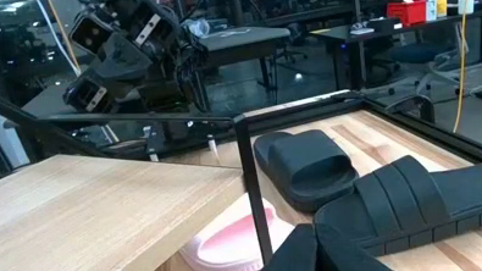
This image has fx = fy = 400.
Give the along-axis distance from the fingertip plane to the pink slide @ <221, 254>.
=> About 9.0 in along the axis.
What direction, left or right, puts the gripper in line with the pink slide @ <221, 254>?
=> Hmm, left.
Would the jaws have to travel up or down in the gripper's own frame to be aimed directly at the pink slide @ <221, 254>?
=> Go down.
